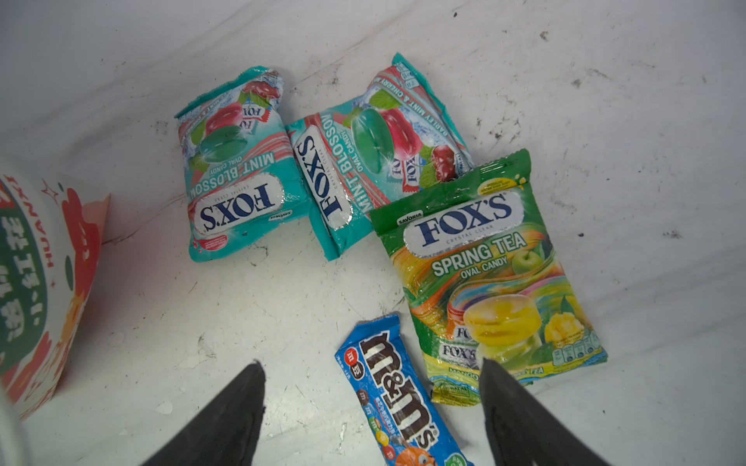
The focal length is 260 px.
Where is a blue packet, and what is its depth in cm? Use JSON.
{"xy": [415, 440], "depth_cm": 19.1}
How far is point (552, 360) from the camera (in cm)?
18.5
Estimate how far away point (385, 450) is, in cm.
19.7
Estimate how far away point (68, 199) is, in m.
0.230
